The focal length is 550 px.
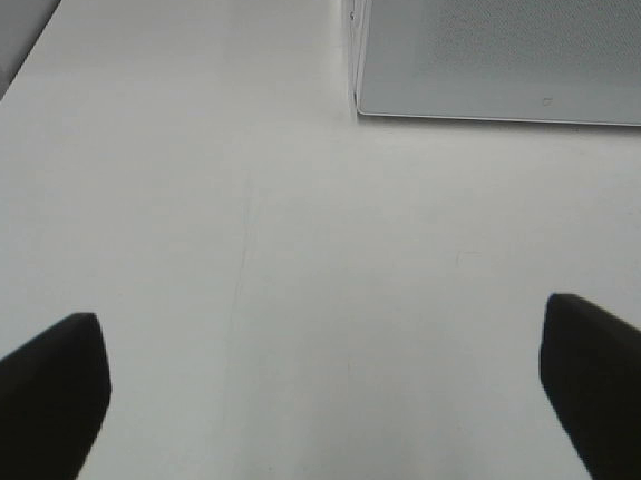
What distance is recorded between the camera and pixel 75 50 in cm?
60.1

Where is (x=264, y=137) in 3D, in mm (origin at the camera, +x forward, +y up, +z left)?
(522, 98, 53)

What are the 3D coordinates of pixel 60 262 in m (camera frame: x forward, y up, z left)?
(0.426, -0.017, 0.197)

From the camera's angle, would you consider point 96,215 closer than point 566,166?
Yes

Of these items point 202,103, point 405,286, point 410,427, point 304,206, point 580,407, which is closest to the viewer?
point 580,407

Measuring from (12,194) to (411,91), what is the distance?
1.180 ft

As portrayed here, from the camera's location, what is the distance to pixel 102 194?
471mm

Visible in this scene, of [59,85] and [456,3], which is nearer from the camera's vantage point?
[456,3]

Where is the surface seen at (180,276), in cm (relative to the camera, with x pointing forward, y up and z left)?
(42.1, -2.8, 10.6)

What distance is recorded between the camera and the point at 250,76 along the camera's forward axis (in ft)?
1.911

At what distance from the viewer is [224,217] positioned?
45.8cm

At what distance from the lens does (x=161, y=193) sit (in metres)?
0.473

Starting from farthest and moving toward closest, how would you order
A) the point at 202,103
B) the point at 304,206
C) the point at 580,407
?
the point at 202,103, the point at 304,206, the point at 580,407

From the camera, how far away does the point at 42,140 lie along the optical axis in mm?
509

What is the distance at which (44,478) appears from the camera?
0.099 m

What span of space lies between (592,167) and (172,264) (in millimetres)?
384

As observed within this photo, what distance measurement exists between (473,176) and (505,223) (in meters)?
0.058

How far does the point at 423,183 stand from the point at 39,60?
1.403 ft

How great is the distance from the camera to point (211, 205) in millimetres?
466

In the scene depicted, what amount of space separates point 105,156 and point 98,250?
10.8 centimetres

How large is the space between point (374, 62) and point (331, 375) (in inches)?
10.85

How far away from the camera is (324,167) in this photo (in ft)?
1.637
